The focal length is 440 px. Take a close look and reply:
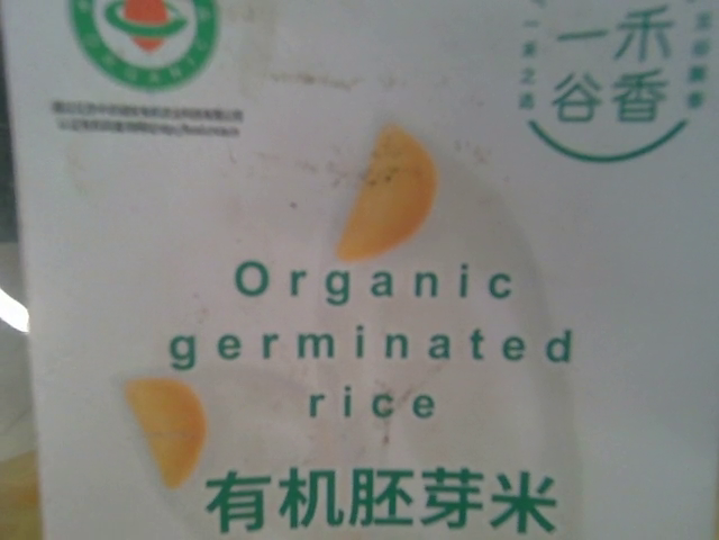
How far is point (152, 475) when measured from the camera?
0.195 ft

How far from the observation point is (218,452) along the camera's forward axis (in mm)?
60

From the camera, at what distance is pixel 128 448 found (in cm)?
5.9

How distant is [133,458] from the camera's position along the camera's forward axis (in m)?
0.06

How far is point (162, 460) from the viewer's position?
59mm

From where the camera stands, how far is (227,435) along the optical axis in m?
0.06
